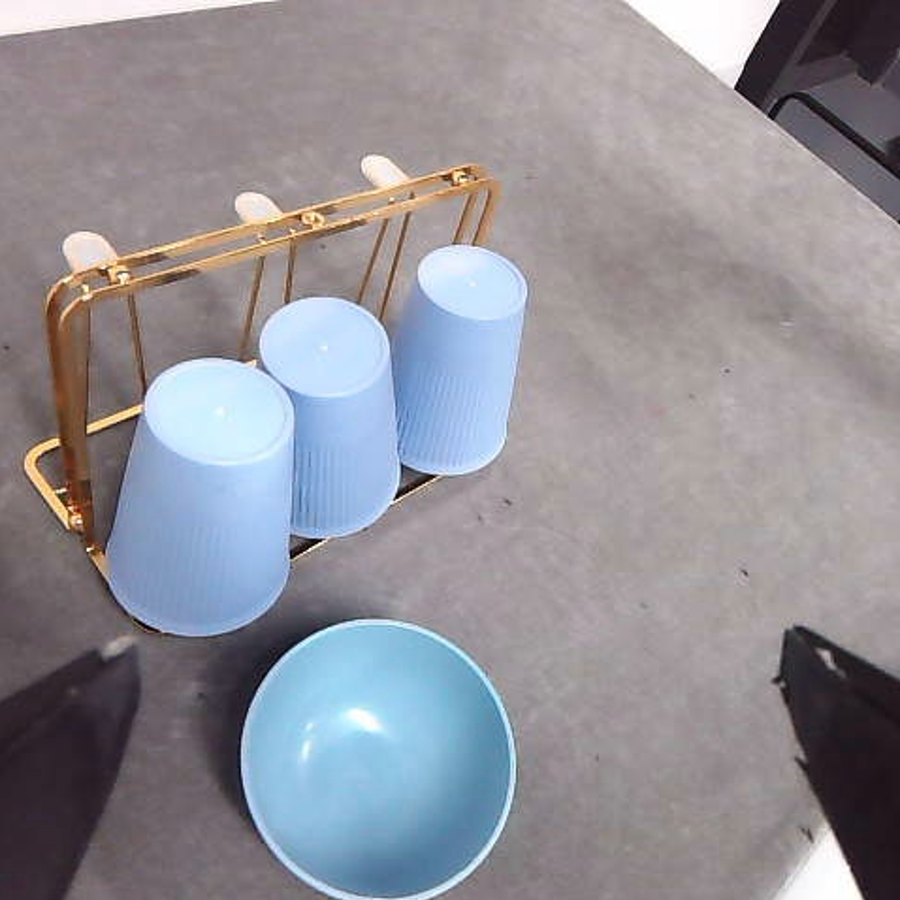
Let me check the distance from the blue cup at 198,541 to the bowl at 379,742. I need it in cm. 14.5
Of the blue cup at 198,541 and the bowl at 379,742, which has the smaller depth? blue cup
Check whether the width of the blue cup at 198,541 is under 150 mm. Yep.
